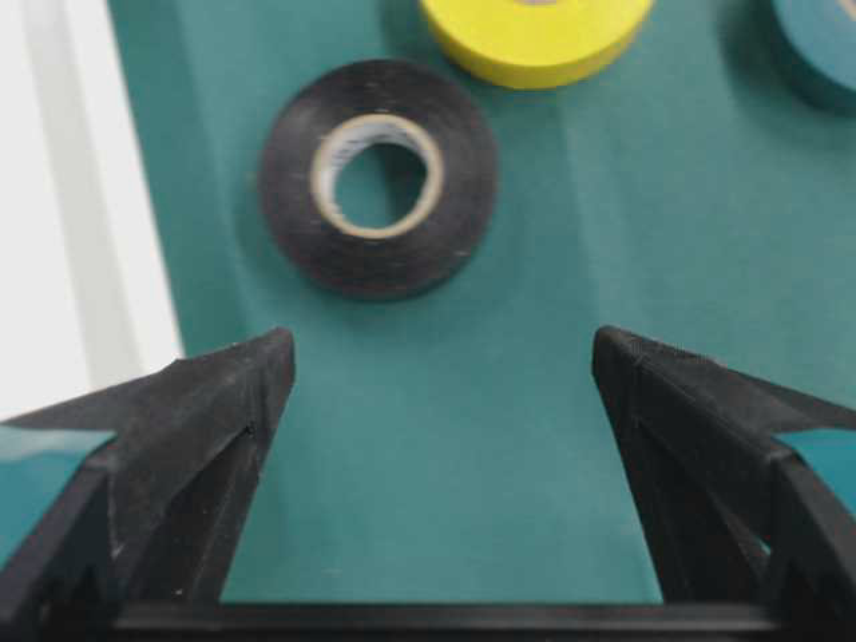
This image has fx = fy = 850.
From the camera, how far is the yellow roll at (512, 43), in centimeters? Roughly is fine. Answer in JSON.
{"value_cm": 25}
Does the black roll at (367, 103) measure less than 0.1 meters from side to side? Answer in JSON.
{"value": true}
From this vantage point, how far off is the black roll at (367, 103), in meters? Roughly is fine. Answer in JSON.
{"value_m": 0.25}
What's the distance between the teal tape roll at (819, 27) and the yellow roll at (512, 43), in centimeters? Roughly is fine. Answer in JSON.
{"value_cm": 9}
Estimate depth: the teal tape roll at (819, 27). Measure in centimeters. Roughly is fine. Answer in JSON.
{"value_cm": 24}
